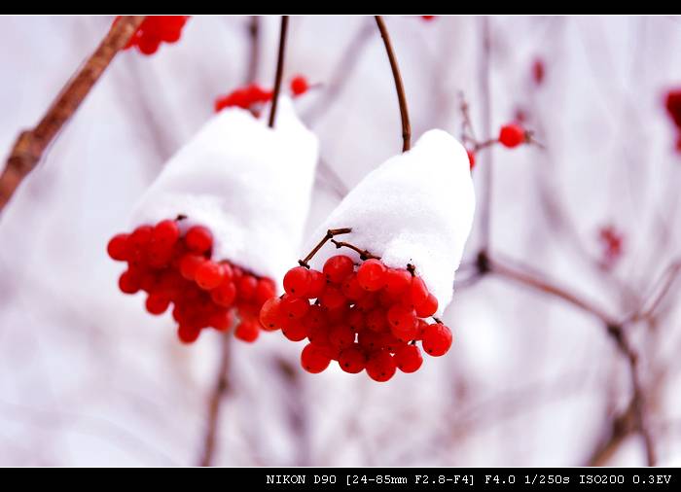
<question>Tell me how far into the scene the red berry cluster near (x=357, y=317) sits, measured from the camera.</question>
<answer>26.7 centimeters</answer>
<question>What depth does the camera see the surface at (x=219, y=189) at?</question>
<answer>32.5 centimeters</answer>
<question>Guess how far the snow cap on berry cluster near (x=242, y=188) is from the lens.</question>
<answer>32.4 centimeters</answer>
<question>For my depth test, please say which of the surface at (x=286, y=167) and the berry stem near (x=397, y=85) is the farther object.</question>
<answer>the surface at (x=286, y=167)</answer>
<question>Which is nearest the camera out of the surface at (x=448, y=255) and the surface at (x=157, y=213)?</question>
<answer>the surface at (x=448, y=255)</answer>
<question>Next, the distance between the berry stem near (x=397, y=85) and the red berry cluster near (x=357, y=317).</question>
<answer>7.1 centimeters</answer>
